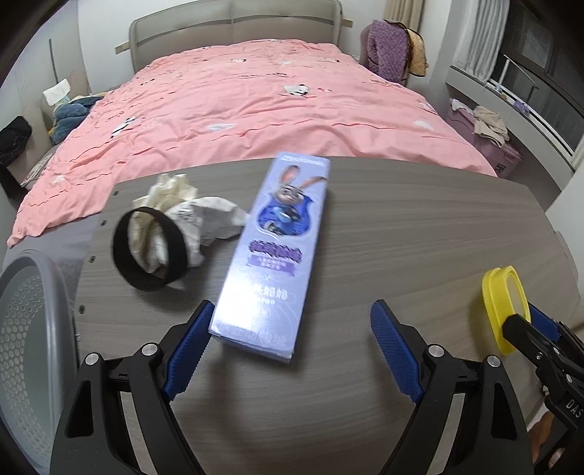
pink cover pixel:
(255, 106)
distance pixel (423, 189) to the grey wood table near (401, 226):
2.9 inches
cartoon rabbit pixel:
(288, 200)
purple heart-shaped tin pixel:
not in the image
